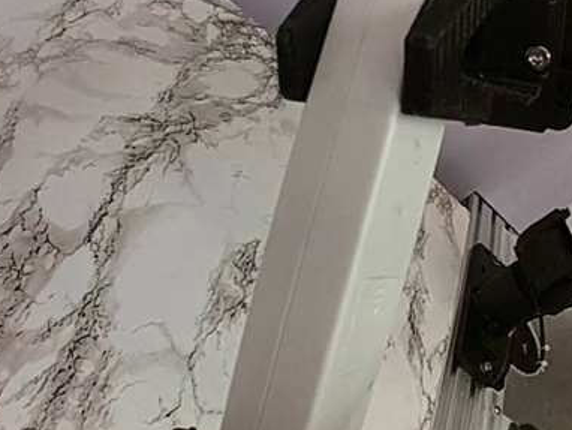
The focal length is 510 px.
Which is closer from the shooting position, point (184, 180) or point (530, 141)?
point (184, 180)

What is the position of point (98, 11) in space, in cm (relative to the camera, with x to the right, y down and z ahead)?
(-19.8, -20.5, 46.9)

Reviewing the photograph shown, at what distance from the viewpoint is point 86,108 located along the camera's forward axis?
0.395 metres

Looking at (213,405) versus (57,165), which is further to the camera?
(57,165)

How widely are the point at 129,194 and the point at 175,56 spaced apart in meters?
0.192

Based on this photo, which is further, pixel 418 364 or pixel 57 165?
pixel 418 364

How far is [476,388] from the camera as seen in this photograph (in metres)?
0.459

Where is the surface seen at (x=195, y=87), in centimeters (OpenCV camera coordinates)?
(-9.1, -12.5, 48.7)

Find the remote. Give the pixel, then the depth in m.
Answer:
[354,213], 0.087 m

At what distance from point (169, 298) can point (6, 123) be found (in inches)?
7.14

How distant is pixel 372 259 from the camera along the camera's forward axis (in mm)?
91

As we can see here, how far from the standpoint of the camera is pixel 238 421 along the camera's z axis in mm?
93

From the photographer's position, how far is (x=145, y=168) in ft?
1.305

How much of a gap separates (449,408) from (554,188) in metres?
0.388

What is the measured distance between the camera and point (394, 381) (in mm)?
410

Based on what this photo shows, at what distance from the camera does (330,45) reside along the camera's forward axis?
9.1 cm

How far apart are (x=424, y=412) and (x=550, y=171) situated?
1.357 feet

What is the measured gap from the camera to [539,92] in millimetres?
122
